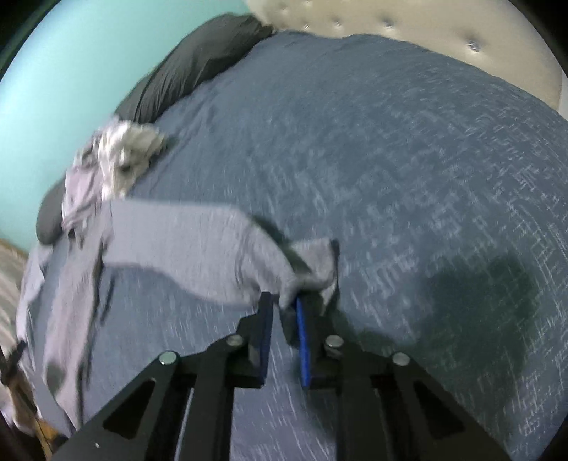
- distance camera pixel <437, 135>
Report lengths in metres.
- 0.128 metres
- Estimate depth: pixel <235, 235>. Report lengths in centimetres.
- 16.4 centimetres
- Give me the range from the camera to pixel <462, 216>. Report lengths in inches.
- 3.9 inches
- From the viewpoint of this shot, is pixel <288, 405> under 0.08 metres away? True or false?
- false
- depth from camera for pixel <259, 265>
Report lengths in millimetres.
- 144 millimetres
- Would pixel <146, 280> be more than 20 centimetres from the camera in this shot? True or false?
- true
